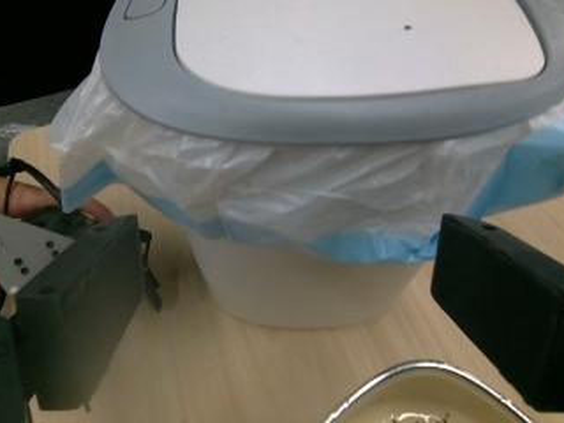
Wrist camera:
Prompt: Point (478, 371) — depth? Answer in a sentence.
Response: Seen from the camera, point (478, 371) lies at a depth of 32.4 cm.

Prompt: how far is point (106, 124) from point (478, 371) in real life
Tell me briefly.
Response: Straight-line distance, point (478, 371) to point (106, 124): 33.3 cm.

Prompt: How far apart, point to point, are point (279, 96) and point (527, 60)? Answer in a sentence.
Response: Between point (279, 96) and point (527, 60), the distance is 9.5 cm.

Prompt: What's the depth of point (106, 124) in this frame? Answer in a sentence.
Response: From where the picture was taken, point (106, 124) is about 15.7 cm away.

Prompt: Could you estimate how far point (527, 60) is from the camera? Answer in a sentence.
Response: Relative to the camera, point (527, 60) sits at a depth of 15.0 cm.

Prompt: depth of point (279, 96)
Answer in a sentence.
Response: The camera sees point (279, 96) at a depth of 13.6 cm.

